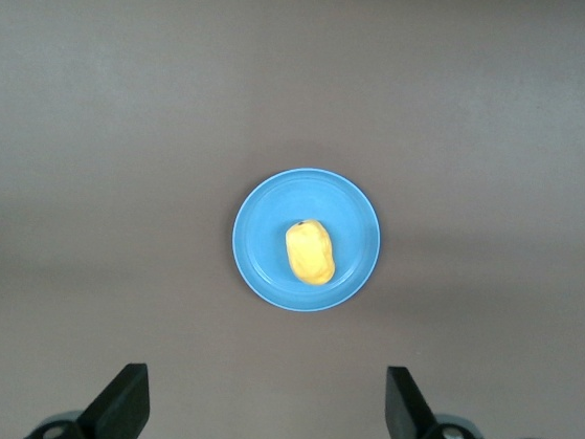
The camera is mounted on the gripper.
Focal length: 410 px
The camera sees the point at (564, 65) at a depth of 527 millimetres.
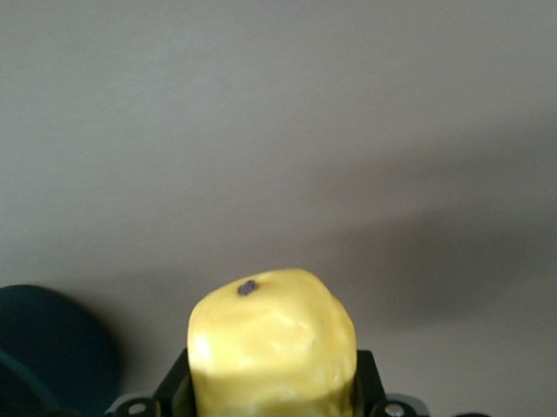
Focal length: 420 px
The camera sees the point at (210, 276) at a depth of 334 millimetres.
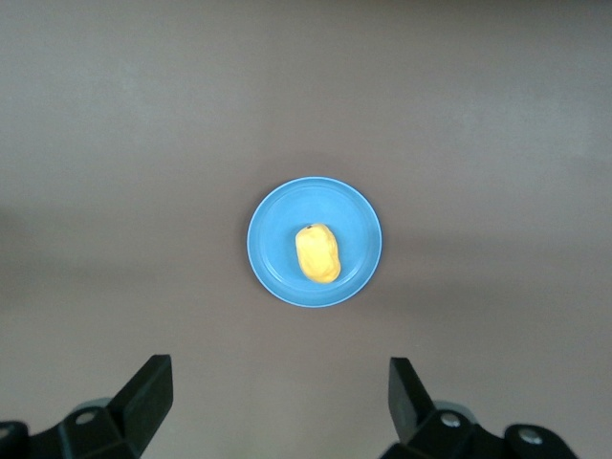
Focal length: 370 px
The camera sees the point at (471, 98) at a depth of 529 millimetres.
